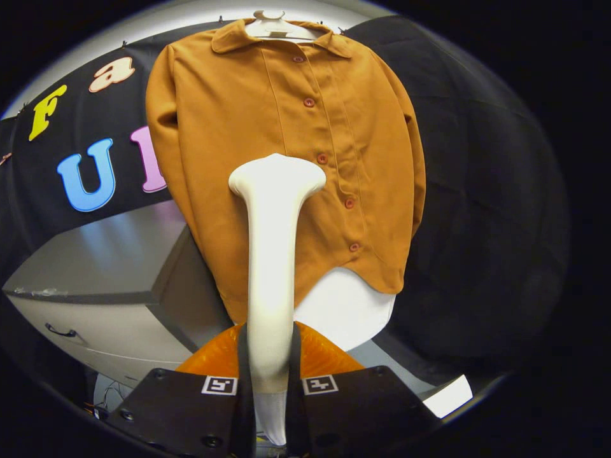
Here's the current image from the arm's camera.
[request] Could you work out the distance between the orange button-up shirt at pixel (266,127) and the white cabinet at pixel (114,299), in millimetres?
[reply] Around 305 millimeters.
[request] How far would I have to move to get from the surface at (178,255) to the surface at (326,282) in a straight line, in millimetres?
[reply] Around 240 millimeters.
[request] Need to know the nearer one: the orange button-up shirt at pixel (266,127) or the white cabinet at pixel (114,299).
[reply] The white cabinet.
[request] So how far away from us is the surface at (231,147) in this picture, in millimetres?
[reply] Around 255 millimeters.
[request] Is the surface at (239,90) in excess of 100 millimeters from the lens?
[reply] Yes.
